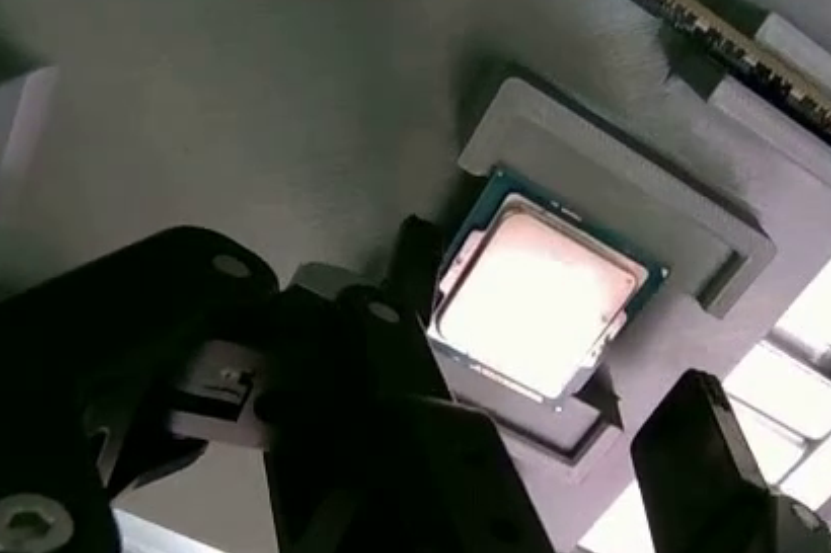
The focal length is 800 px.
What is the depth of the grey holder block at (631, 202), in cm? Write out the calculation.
Real size ≈ 5.8 cm
Opposite edges: (482, 115), (757, 276)
Apparent size = √((757 − 482)² + (276 − 115)²) = 319 px
Depth = focal length × real size ÷ apparent size = 800 × 5.8 ÷ 319 = 14.5 cm
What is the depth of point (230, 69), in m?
0.139
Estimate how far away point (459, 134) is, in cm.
14.6
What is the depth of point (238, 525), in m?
0.199
